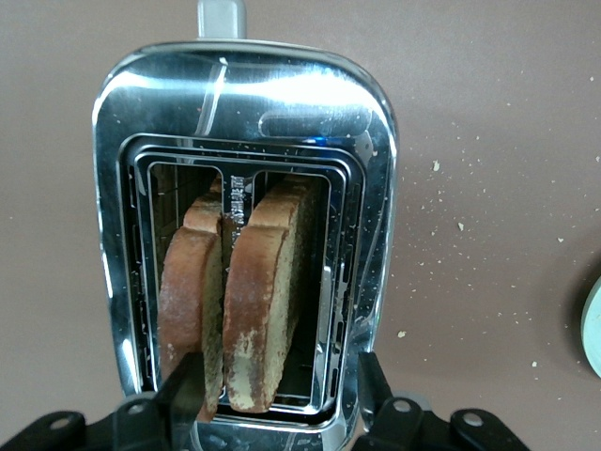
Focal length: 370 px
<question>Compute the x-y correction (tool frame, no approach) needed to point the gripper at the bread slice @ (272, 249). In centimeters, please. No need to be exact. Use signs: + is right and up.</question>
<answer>(+0, +6)</answer>
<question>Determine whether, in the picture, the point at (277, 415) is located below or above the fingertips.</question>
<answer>below</answer>
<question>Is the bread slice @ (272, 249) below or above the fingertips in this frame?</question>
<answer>above</answer>
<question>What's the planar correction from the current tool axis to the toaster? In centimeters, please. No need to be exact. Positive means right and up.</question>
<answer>(-2, +11)</answer>
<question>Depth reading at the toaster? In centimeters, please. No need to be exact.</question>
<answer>16</answer>
